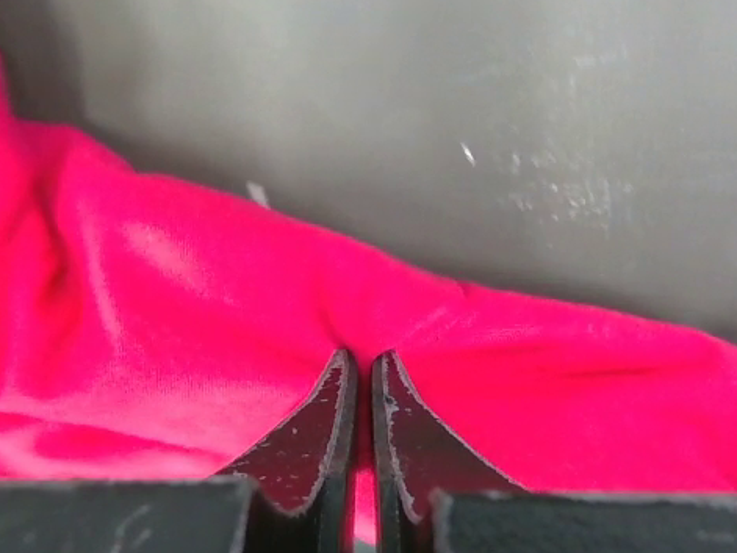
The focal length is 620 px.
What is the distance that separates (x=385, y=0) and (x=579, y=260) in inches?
3.74

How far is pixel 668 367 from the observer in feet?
0.56

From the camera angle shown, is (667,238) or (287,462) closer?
(287,462)

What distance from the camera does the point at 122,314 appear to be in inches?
6.04

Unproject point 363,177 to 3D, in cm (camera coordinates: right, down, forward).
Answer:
(-0.1, -2.9, 17.9)

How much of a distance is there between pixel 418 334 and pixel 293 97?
0.07m

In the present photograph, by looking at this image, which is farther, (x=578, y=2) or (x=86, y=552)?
(x=578, y=2)

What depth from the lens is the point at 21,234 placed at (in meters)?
0.15

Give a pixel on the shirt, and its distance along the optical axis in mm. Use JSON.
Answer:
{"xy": [165, 323], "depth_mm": 156}

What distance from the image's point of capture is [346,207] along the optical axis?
0.596ft

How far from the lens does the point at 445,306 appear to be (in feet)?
0.54

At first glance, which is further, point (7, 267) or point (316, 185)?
point (316, 185)

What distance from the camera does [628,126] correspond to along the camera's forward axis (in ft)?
0.58

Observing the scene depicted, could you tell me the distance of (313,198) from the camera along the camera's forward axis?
18.1 cm

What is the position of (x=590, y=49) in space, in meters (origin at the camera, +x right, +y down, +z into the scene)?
(0.063, -0.064, 0.172)

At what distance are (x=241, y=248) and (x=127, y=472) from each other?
7.0 cm

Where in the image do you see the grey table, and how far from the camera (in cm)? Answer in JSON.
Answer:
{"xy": [509, 86], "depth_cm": 17.4}

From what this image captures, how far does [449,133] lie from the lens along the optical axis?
17.7 centimetres

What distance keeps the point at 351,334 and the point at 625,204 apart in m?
0.09
